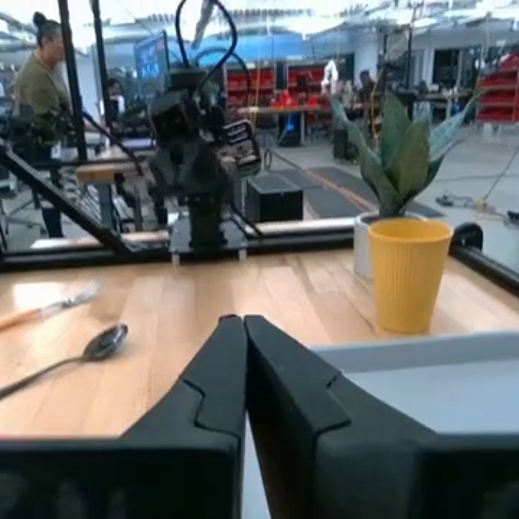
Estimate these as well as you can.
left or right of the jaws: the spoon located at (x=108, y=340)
left
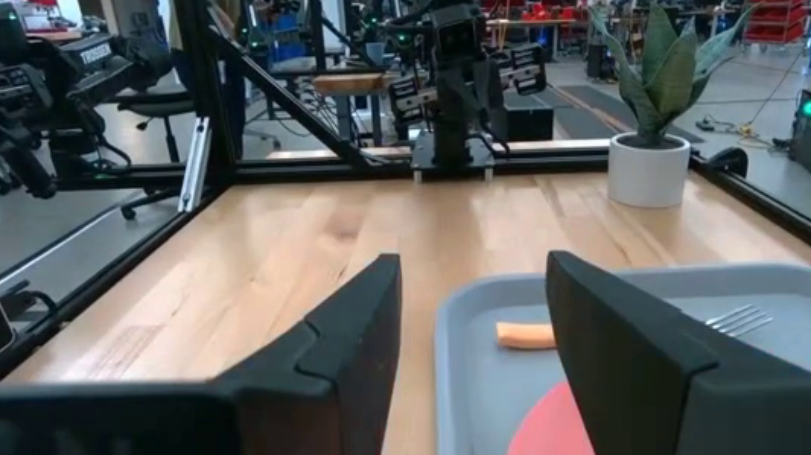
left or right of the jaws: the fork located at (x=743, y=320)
right
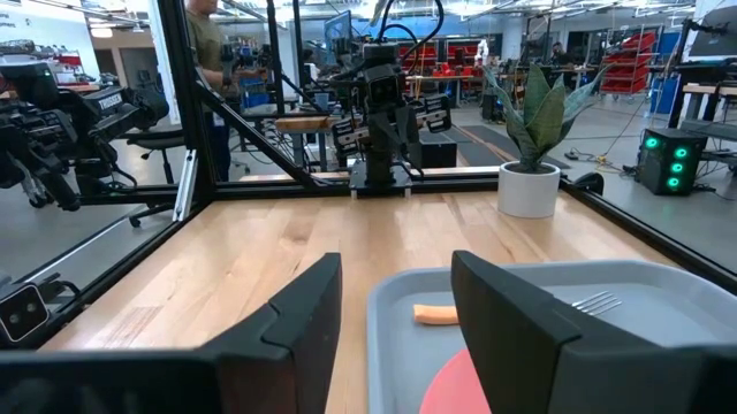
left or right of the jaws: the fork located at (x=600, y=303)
right
